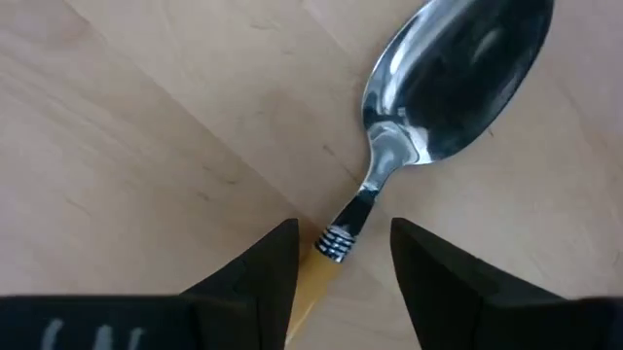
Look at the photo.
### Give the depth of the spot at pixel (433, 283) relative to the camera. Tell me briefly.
Approximately 75 mm.

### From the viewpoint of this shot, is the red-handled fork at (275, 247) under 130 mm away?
The camera can't see the red-handled fork from here.

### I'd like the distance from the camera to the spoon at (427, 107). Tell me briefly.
The spoon at (427, 107) sits about 98 mm away.

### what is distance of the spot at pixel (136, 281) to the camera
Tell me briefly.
Estimated at 106 mm.

